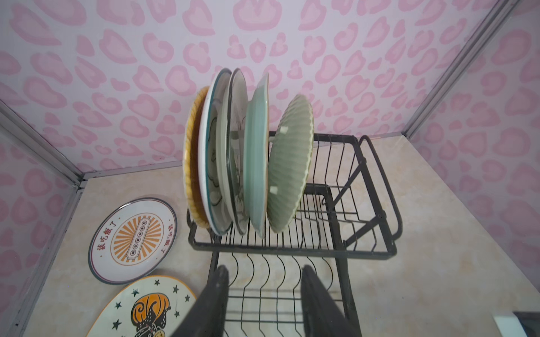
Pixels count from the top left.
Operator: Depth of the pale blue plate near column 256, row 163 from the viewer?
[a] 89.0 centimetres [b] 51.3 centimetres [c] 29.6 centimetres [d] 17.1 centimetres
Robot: d
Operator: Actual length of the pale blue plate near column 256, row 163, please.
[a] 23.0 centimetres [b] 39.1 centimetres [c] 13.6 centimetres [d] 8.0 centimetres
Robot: c
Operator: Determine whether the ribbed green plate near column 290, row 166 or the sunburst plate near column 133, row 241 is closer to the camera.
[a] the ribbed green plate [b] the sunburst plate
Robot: a
